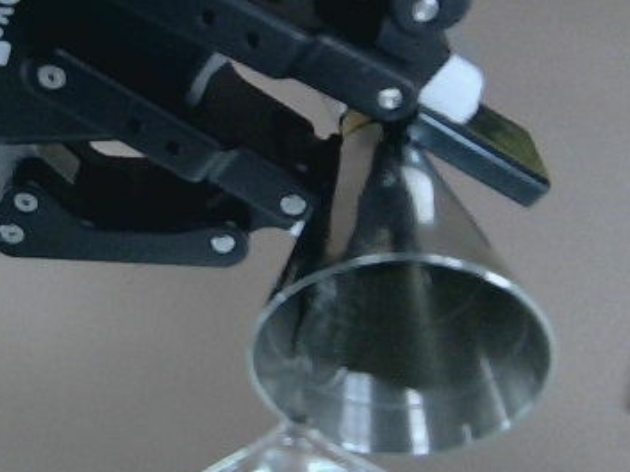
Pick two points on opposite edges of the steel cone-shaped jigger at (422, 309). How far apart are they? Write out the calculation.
Physical size ≈ 4.6 cm
Edges: (356, 452), (467, 214)
Size in the image = √((467 − 356)² + (452 − 214)²) = 263 px
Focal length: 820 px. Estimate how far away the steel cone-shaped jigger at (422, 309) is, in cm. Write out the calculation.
Depth = focal length × physical size / size in the image = 820 × 4.6 / 263 = 14.3 cm
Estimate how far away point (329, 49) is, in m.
0.15
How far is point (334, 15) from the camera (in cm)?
15.7
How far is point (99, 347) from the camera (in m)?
0.49
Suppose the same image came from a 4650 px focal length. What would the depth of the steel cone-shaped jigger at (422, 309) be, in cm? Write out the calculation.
Depth = focal length × physical size / size in the image = 4650 × 4.6 / 263 = 81.3 cm
